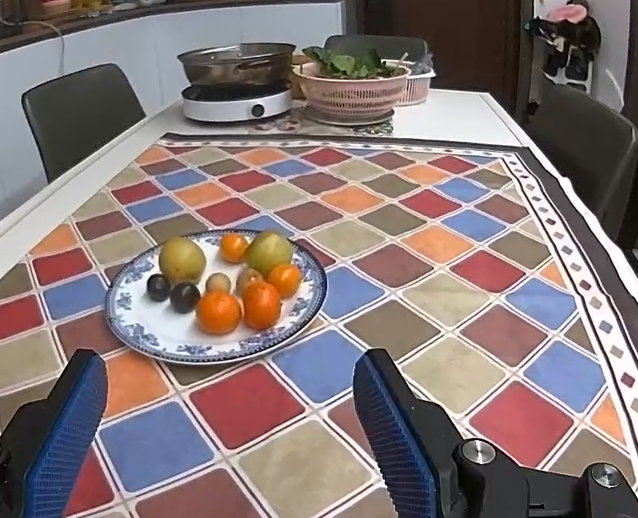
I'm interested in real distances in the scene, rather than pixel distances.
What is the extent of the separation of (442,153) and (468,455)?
78.3 centimetres

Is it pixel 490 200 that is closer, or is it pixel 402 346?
pixel 402 346

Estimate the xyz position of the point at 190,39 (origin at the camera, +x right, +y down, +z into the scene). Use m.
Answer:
(-0.565, -1.016, 1.975)

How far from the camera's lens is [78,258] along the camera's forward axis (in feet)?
1.70

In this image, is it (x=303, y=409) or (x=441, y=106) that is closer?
(x=303, y=409)

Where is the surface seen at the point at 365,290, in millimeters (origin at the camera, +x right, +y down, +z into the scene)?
(47, 32, 476)

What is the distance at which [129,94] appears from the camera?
1147mm

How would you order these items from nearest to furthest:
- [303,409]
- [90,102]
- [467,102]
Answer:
1. [303,409]
2. [90,102]
3. [467,102]

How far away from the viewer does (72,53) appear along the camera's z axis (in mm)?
1377

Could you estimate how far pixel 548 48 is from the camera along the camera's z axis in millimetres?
1965

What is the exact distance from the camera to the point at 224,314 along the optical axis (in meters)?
0.40

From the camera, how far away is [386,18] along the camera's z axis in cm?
225.6

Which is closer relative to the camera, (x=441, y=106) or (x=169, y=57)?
(x=441, y=106)

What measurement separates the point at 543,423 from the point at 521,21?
2305mm

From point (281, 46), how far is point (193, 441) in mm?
952

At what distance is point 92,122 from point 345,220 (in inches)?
29.92

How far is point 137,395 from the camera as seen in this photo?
349mm

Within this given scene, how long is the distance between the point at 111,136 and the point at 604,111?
1105mm

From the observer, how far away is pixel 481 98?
1181 millimetres

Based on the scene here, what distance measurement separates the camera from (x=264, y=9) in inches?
74.53

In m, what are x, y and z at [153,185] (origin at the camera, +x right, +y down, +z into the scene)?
(-0.256, -0.114, 0.700)

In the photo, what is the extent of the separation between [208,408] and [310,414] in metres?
0.08

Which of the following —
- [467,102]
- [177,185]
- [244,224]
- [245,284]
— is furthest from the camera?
[467,102]
